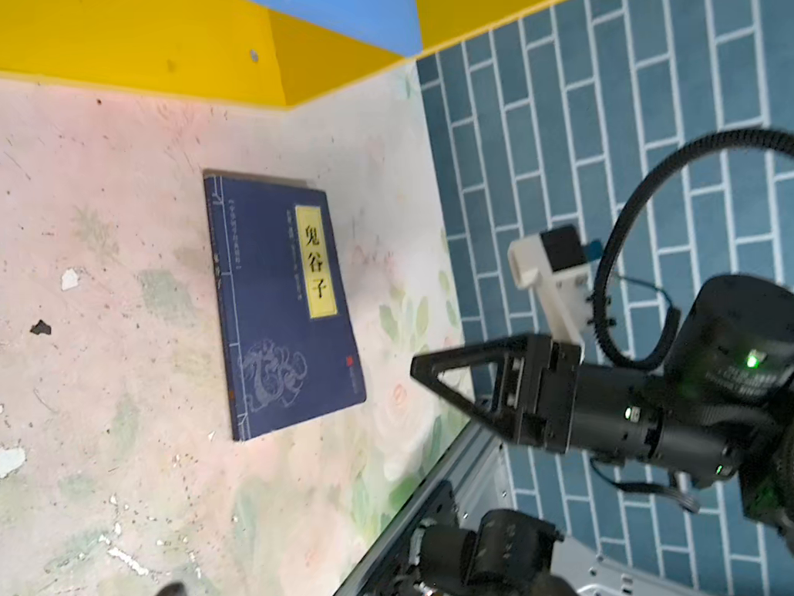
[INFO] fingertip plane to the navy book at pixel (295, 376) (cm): 28.8
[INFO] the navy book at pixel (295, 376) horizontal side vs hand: left
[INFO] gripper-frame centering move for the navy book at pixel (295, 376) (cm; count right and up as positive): [-5.5, -16.2]
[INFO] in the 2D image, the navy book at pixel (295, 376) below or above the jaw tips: above
